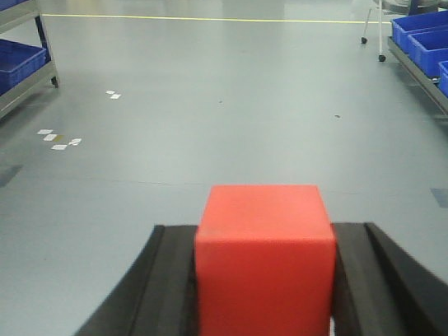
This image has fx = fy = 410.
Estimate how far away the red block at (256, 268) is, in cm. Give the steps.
Real size: about 3.3 cm
Opposite edges: (196, 268), (333, 268)
Size in the image = 333 - 196 = 137 px
Depth = focal length * real size / size in the image = 410 * 3.3 / 137 = 9.9 cm
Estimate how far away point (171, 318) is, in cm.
8.1
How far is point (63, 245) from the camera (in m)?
1.470
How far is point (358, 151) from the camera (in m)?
2.013
